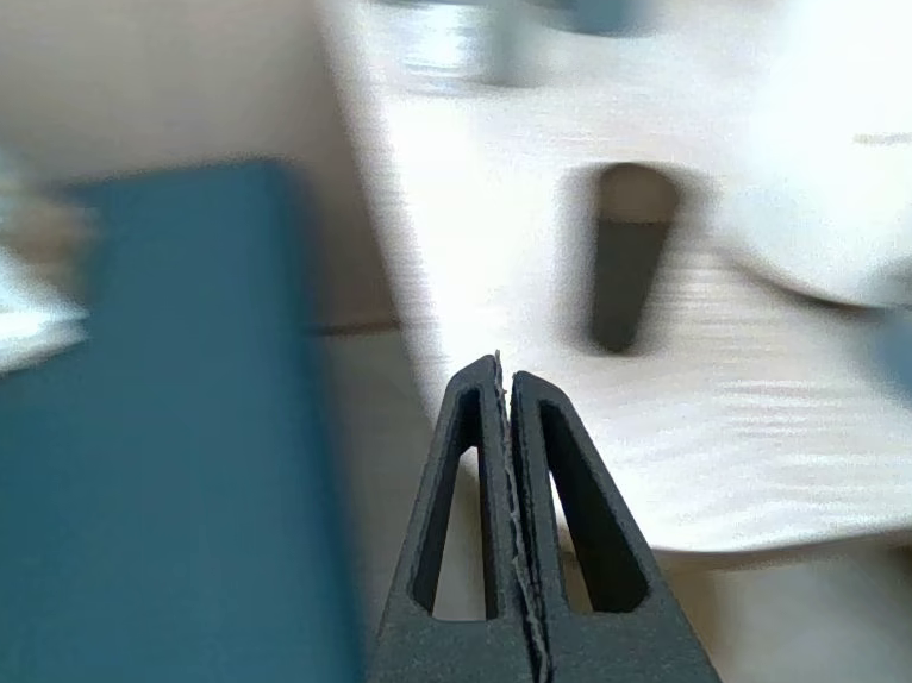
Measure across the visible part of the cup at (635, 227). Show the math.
Physical size ≈ 12.2 cm
Edge pixels: (631, 347), (638, 163)
Size in pixels = √((638 - 631)² + (347 - 163)²) = 184 px
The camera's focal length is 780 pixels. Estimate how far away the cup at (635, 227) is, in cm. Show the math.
Distance = focal length · physical size / size in pixels = 780 · 12.2 / 184 = 51.7 cm
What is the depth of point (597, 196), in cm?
49.9
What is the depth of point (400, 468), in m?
1.521
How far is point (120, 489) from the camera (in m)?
0.907
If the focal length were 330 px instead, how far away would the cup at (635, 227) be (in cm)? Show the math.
Distance = focal length · physical size / size in pixels = 330 · 12.2 / 184 = 21.9 cm
